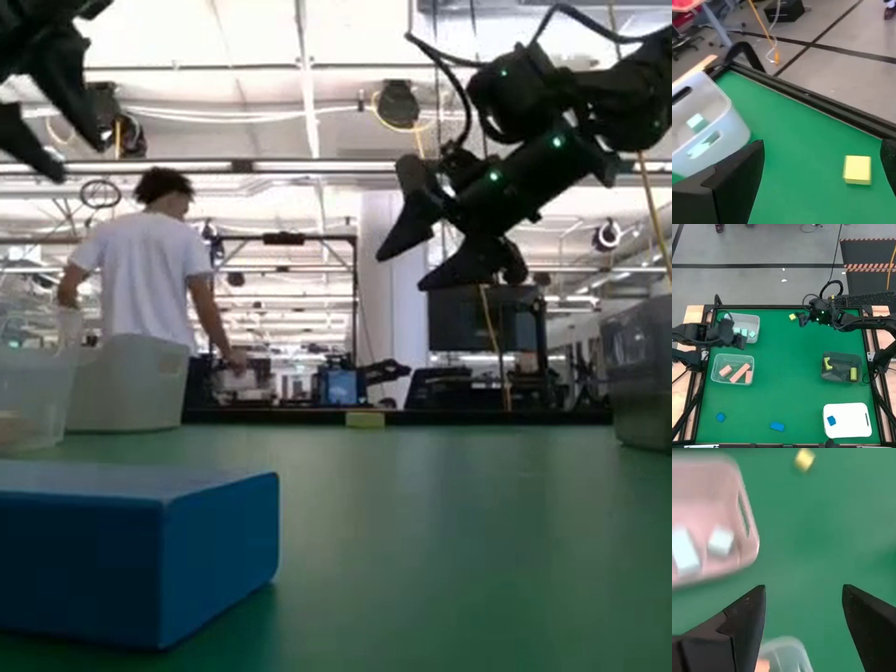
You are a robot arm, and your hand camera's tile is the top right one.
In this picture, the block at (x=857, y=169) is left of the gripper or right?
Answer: right
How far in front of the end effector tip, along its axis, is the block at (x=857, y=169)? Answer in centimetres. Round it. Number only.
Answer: 11
